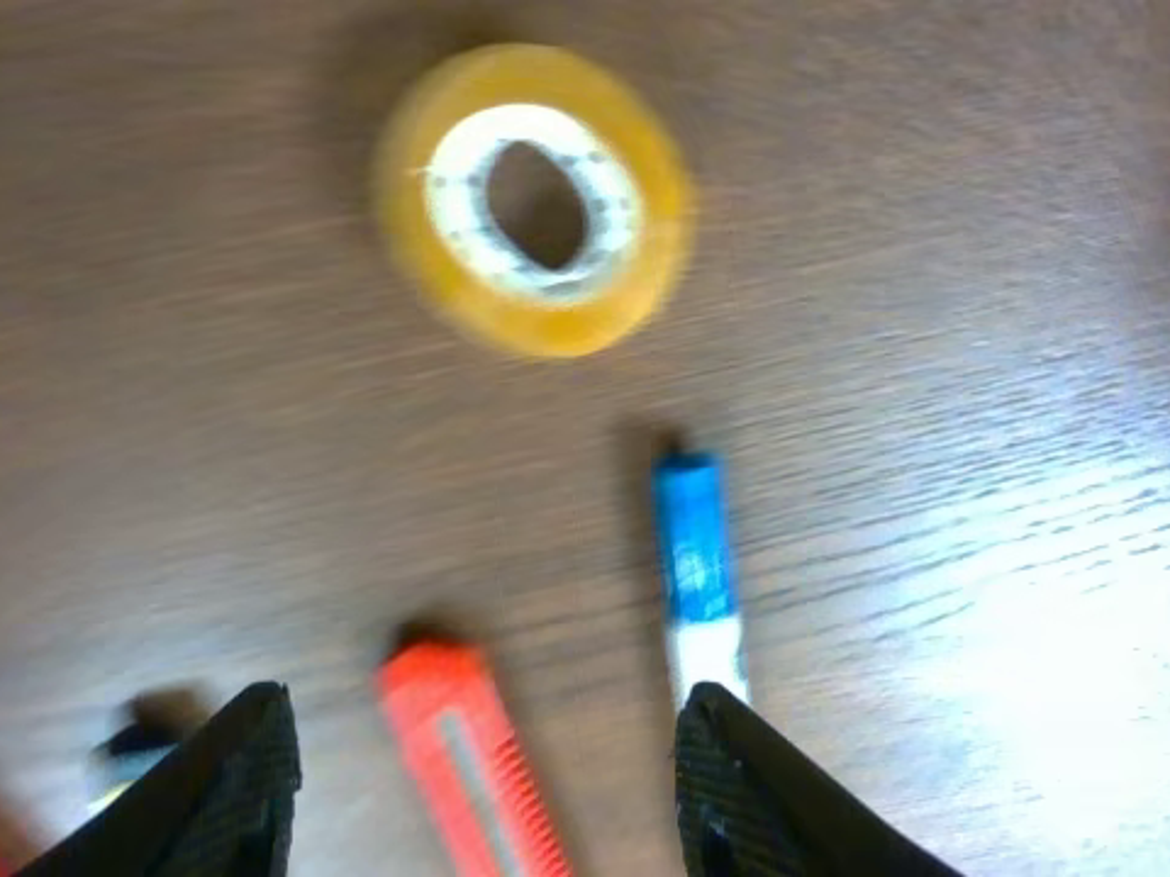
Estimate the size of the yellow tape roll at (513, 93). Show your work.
True size: about 6.0 cm
Edges: (418, 83), (649, 314)
Size in pixels = sqrt((649 - 418)^2 + (314 - 83)^2) = 327 px
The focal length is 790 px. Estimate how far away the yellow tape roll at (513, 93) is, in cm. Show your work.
Depth = focal length * true size / size in pixels = 790 * 6.0 / 327 = 14.5 cm
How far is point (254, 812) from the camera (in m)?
0.080
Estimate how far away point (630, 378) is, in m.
0.176
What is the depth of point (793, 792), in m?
0.066
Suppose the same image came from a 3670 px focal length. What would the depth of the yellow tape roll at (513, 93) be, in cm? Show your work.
Depth = focal length * true size / size in pixels = 3670 * 6.0 / 327 = 67.3 cm
